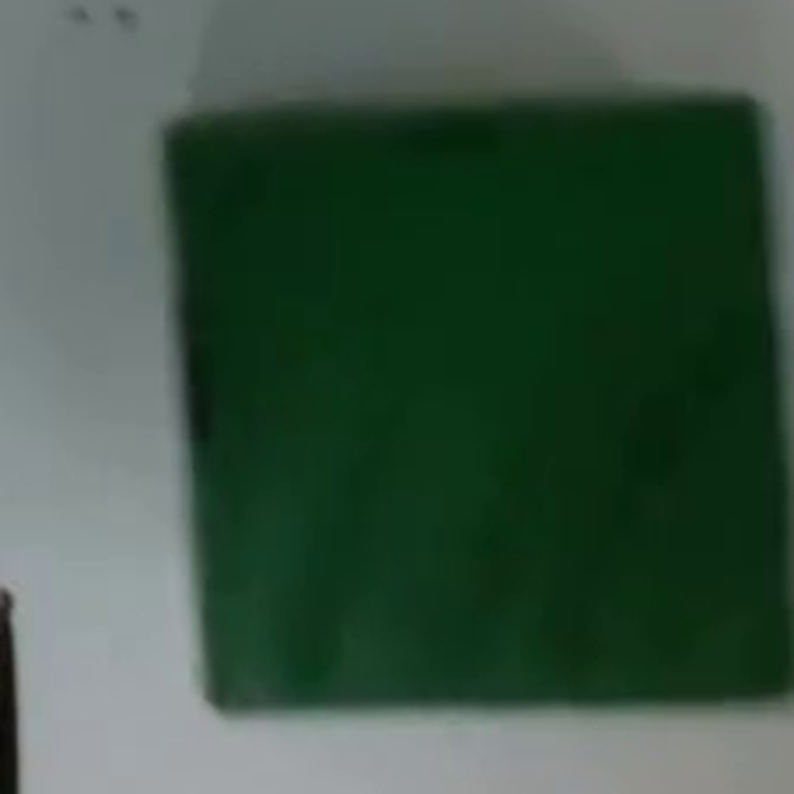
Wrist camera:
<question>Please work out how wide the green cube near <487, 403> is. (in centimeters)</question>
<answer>4.8 centimeters, roughly.</answer>
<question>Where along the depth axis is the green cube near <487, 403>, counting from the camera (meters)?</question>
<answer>About 0.173 meters.</answer>
